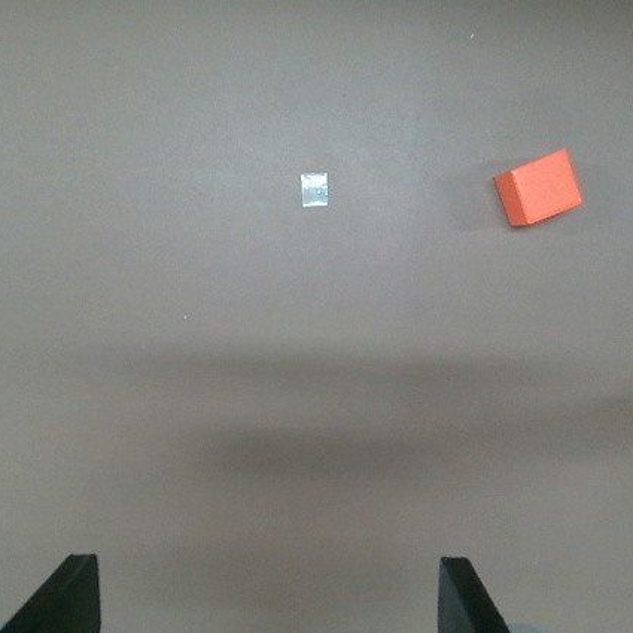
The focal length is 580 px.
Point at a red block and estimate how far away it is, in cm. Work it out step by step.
Position in the image: (538, 189)
Endpoints: (529, 163), (550, 216)
Size in the image = sqrt((550 - 529)^2 + (216 - 163)^2) = 57 px
Real size ≈ 4.9 cm
Distance = focal length * real size / size in the image = 580 * 4.9 / 57 = 49.9 cm
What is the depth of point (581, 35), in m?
0.50
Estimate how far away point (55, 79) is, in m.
0.51
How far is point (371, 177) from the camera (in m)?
0.52
